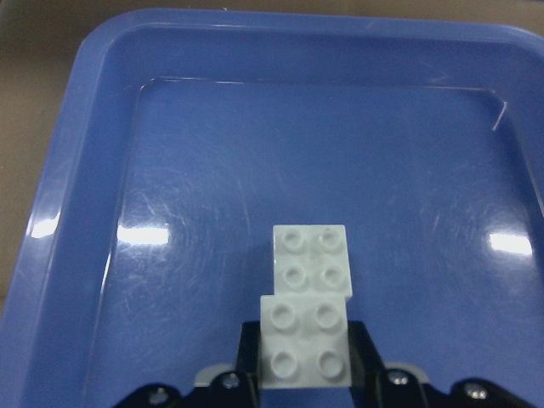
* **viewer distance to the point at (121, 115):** 21.6 centimeters
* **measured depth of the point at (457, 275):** 18.8 centimeters
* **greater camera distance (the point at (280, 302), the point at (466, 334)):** the point at (466, 334)
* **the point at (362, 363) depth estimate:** 12.6 centimeters
